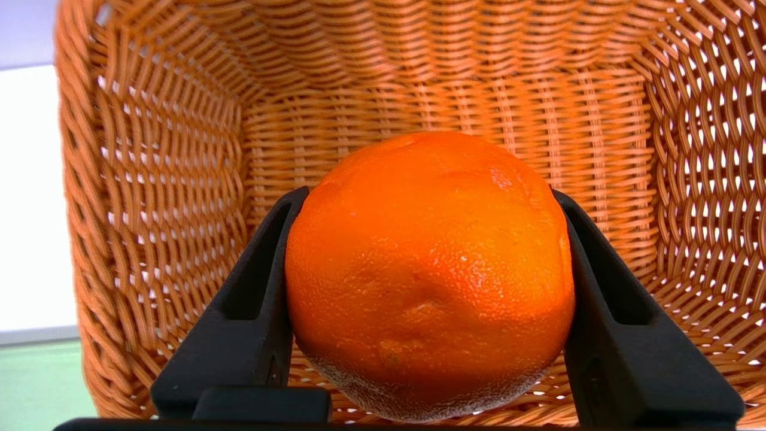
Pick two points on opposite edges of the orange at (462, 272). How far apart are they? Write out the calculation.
Physical size ≈ 6.4 cm
Edge pixels: (287, 294), (570, 259)
Apparent size = √((570 − 287)² + (294 − 259)²) = 285 px
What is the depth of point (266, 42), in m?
0.187
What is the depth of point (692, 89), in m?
0.187
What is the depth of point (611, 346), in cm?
7.4
